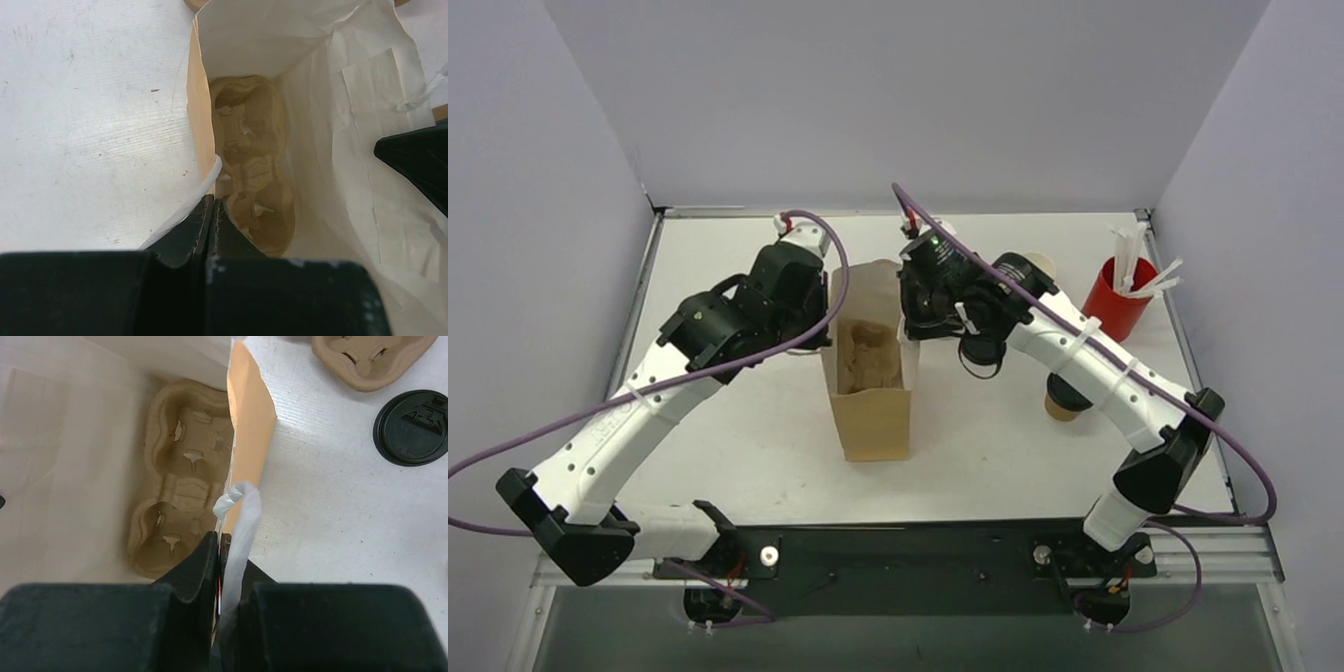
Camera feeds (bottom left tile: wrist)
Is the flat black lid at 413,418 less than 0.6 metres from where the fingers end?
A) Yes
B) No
A
